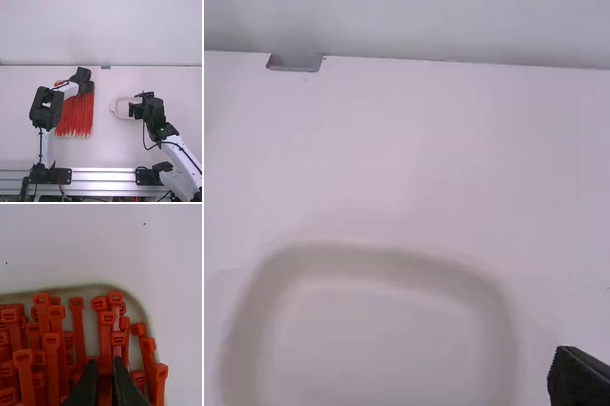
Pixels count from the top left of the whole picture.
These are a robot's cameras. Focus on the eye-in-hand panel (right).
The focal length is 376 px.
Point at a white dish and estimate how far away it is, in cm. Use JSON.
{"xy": [370, 334], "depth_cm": 27.1}
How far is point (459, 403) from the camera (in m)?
0.243
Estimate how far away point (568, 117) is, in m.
0.373
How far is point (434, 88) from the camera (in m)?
0.406
